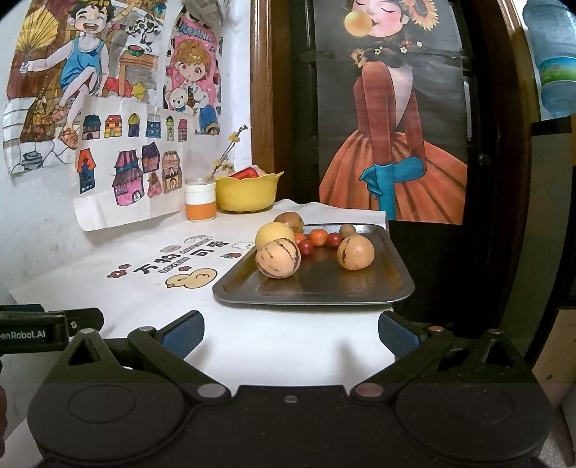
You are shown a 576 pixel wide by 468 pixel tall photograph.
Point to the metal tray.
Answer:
(382, 292)

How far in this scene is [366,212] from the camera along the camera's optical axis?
2.336 ft

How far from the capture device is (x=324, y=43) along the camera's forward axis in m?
0.841

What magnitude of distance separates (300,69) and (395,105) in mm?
398

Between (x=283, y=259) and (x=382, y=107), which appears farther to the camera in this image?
(x=382, y=107)

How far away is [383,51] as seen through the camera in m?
0.796

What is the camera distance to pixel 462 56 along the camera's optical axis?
2.313ft

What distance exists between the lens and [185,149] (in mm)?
633

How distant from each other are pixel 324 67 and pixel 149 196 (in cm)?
82.0

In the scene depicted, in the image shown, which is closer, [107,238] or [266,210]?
[107,238]

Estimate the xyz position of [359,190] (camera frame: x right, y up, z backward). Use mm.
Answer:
(263, 222, -1003)

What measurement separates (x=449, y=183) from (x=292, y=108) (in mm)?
676

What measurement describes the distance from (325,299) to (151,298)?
0.192 metres

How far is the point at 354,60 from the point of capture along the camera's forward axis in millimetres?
840

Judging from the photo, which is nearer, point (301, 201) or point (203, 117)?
point (203, 117)

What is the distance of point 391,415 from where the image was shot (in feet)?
0.151

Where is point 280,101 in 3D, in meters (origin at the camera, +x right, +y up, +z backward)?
(-0.036, 0.516, -0.845)

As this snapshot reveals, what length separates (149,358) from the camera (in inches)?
2.57
